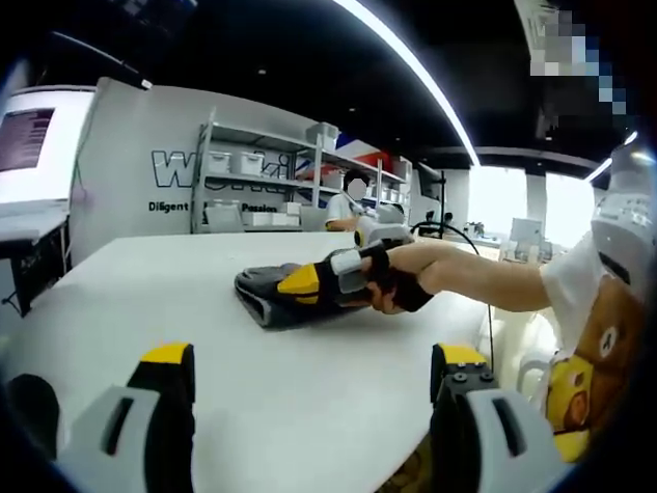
the point at column 193, row 135 range from camera (feet) = 6.6
the grey towel seen at column 264, row 298 to the point at column 238, row 408 depth separation (feet) = 0.4
closest between the white table seen at column 153, row 277 and the point at column 504, row 203 = white table seen at column 153, row 277
viewer distance to the point at column 385, row 180 (feet) = 14.9
